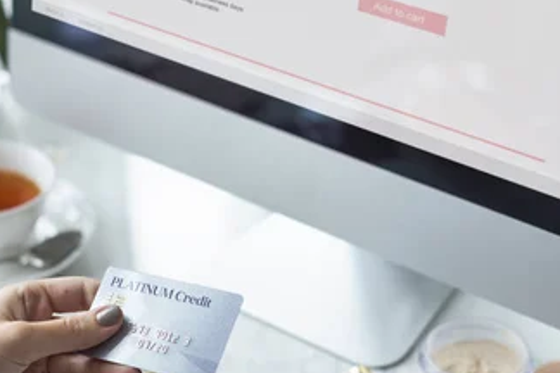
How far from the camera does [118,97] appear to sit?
0.86 meters

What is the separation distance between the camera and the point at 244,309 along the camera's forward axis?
2.97 feet

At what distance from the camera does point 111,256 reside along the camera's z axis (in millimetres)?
959

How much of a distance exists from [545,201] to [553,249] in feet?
0.12

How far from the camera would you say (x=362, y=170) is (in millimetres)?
762

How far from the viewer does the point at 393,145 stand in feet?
2.41

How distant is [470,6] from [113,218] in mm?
464

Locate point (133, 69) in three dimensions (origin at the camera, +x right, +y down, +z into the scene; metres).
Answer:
(-0.11, -0.09, 0.83)

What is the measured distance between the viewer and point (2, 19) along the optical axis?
1.05 metres

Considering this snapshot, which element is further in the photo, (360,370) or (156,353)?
(360,370)

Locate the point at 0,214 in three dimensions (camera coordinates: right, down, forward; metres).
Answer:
(-0.23, 0.02, 0.87)

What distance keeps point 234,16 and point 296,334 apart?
0.91 ft

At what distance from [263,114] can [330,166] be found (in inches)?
2.4

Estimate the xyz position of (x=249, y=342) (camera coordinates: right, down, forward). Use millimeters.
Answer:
(-25, 128, 881)

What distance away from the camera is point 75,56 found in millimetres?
862

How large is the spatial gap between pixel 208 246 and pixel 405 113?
0.31m

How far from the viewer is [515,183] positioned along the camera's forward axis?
70 cm

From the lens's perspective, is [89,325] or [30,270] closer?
[89,325]

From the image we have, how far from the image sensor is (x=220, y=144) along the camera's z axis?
825 millimetres

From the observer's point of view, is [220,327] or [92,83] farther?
[92,83]

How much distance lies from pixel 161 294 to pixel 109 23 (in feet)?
0.77
